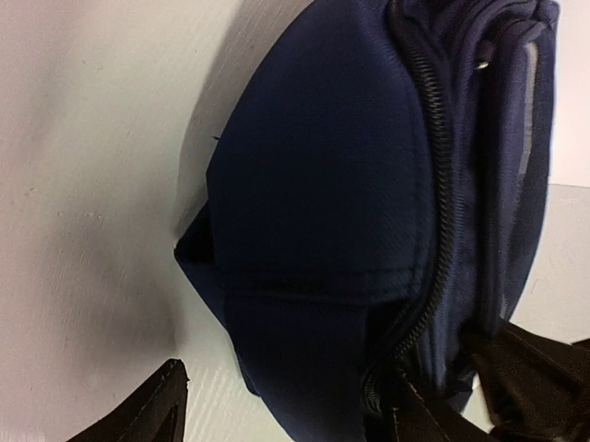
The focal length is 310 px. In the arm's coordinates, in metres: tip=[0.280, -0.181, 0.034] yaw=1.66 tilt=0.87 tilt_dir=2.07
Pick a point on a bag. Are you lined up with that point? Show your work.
Bag: pixel (323, 184)
Going straight down, the gripper lands at: (288, 373)
Gap right in the picture: about -0.003 m
Gap up in the picture: about 0.061 m
Picture right, in the arm's axes = (cos(yaw), sin(yaw)) = (cos(1.66), sin(1.66)) = (-0.089, 0.996)
Picture up, in the arm's axes = (-sin(yaw), cos(yaw)) = (-0.996, -0.089)
Move = gap right * picture right + gap up * picture up = -0.003 * (-0.089, 0.996) + 0.061 * (-0.996, -0.089) = (-0.060, -0.008) m
Target = tip + move = (0.280, -0.181) + (-0.060, -0.008) = (0.220, -0.189) m
Distance to move = sqrt((-0.060)^2 + (-0.008)^2) = 0.061 m
Lined up (within 0.02 m)? 0.061 >= 0.02, so no
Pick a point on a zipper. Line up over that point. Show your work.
Zipper: pixel (442, 166)
Going straight down, the gripper lands at: (288, 373)
Gap right in the picture: about 0.014 m
Gap up in the picture: about 0.067 m
Picture right, in the arm's axes = (cos(yaw), sin(yaw)) = (cos(1.66), sin(1.66)) = (-0.089, 0.996)
Picture up, in the arm's axes = (-sin(yaw), cos(yaw)) = (-0.996, -0.089)
Move = gap right * picture right + gap up * picture up = 0.014 * (-0.089, 0.996) + 0.067 * (-0.996, -0.089) = (-0.068, 0.008) m
Target = tip + move = (0.280, -0.181) + (-0.068, 0.008) = (0.212, -0.173) m
Distance to move = sqrt((-0.068)^2 + 0.008^2) = 0.068 m
Already lined up (within 0.02 m)? 0.068 >= 0.02, so no
